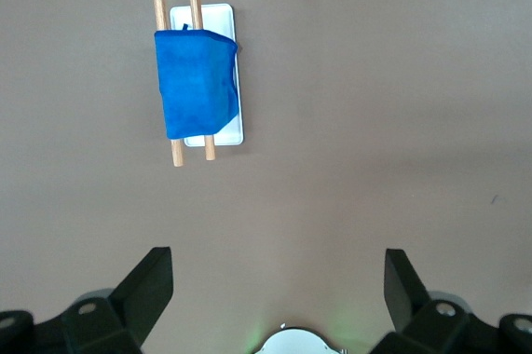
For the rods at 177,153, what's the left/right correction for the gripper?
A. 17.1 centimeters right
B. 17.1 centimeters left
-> B.
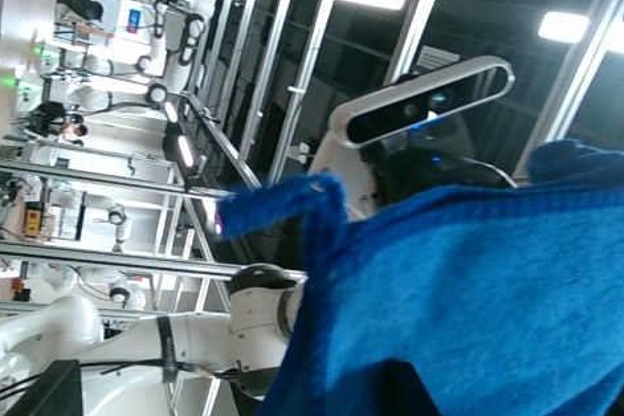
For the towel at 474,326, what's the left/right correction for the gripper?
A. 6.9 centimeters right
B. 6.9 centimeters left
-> A.
